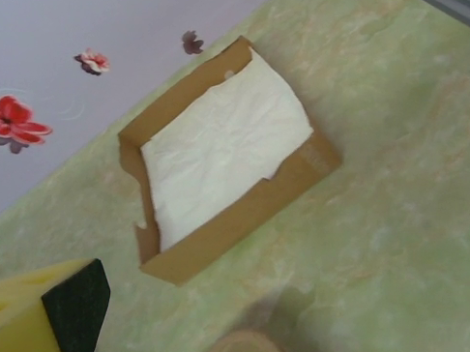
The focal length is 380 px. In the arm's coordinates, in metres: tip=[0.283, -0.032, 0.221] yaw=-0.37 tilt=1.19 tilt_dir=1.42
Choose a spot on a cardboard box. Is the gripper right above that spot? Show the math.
Cardboard box: pixel (316, 158)
Going straight down, the gripper lands: below the picture
Error right in the picture ≈ -0.064 m
Error up in the picture ≈ 0.160 m
Picture right, in the arm's axes = (cos(yaw), sin(yaw)) = (cos(-0.37), sin(-0.37)) = (0.932, -0.362)
Picture up, in the arm's axes = (-sin(yaw), cos(yaw)) = (0.362, 0.932)
Move = error right × picture right + error up × picture up = -0.064 × (0.932, -0.362) + 0.160 × (0.362, 0.932) = (-0.002, 0.172) m
Goal = tip + move = (0.283, -0.032) + (-0.002, 0.172) = (0.281, 0.140) m
Length of the move = √((-0.002)² + 0.172²) = 0.172 m
Lined up (within 0.02 m)? 0.172 ≥ 0.02, so no
